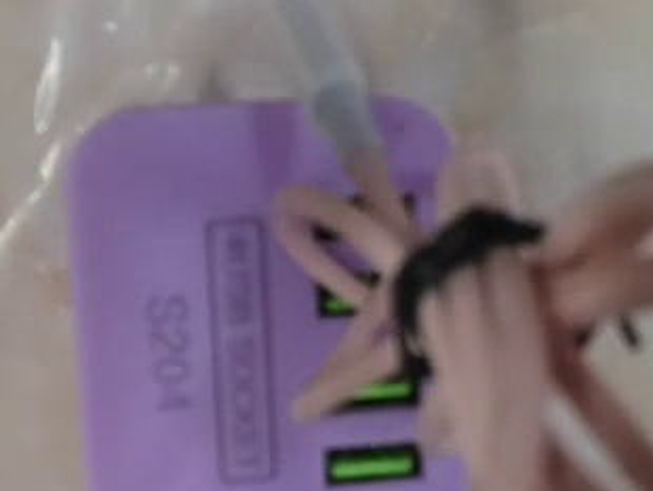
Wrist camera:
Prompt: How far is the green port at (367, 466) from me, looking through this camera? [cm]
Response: 13.4cm.

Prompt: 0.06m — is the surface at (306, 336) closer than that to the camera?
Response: Nope.

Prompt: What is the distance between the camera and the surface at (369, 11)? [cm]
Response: 15.9cm.

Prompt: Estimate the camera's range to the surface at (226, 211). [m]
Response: 0.127m.

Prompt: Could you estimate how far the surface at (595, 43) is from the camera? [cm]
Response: 16.6cm.

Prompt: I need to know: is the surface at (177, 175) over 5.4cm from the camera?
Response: Yep.

